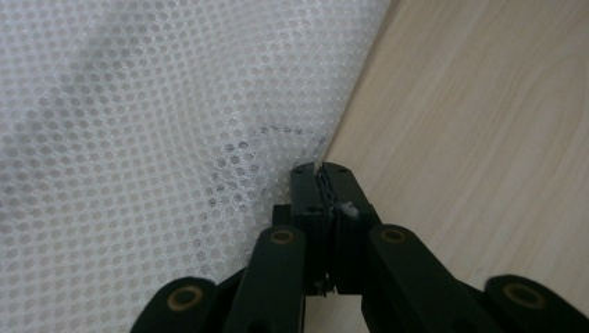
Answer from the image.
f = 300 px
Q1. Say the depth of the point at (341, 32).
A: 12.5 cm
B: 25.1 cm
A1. A: 12.5 cm

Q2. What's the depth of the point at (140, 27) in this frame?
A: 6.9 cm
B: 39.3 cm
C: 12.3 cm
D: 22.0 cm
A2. C: 12.3 cm

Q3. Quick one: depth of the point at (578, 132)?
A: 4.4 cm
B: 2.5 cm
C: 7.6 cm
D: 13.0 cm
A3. D: 13.0 cm

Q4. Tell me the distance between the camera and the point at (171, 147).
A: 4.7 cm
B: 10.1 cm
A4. B: 10.1 cm

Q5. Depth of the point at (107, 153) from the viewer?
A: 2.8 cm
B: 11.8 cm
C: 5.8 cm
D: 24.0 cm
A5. B: 11.8 cm

